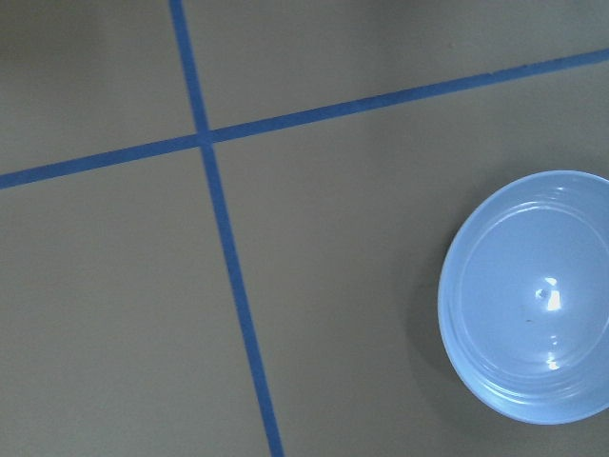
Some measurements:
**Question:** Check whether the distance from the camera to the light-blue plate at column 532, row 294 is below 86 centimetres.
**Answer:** yes

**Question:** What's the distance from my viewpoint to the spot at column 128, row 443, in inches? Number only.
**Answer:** 13.0

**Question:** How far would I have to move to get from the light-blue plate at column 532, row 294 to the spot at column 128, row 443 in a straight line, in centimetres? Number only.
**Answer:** 33.4

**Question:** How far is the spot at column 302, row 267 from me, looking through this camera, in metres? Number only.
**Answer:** 0.343

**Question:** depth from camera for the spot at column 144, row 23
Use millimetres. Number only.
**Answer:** 323

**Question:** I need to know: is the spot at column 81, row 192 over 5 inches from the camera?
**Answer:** yes

